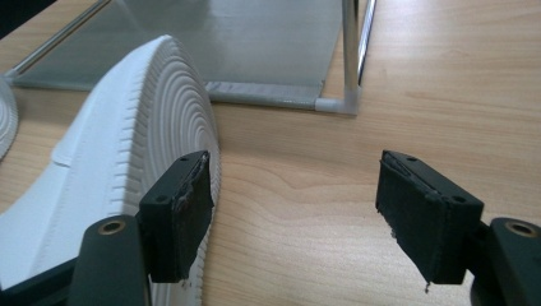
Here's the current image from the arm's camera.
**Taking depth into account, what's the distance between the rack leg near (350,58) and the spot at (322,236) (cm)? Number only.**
12.3

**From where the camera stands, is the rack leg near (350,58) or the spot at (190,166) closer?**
spot at (190,166)

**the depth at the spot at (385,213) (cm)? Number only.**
9.2

